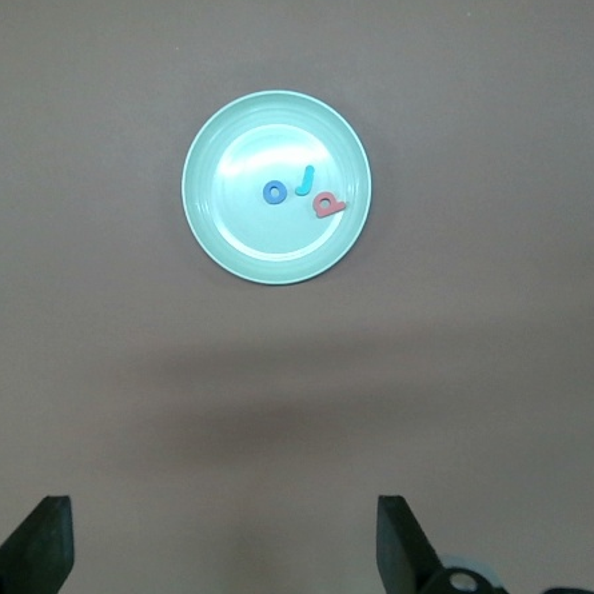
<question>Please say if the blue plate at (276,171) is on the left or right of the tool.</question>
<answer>Right, I think.</answer>
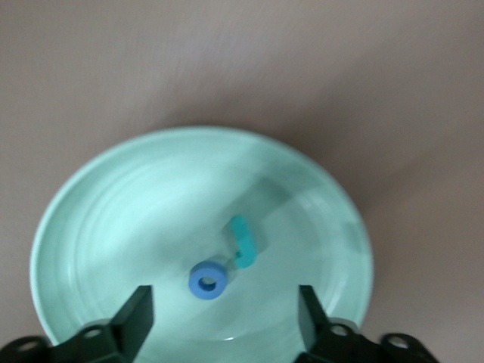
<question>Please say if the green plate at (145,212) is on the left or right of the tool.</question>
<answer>Left, I think.</answer>
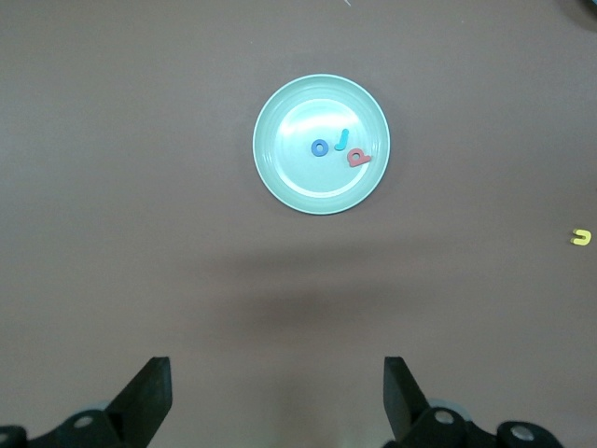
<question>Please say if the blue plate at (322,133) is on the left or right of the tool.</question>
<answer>Right, I think.</answer>
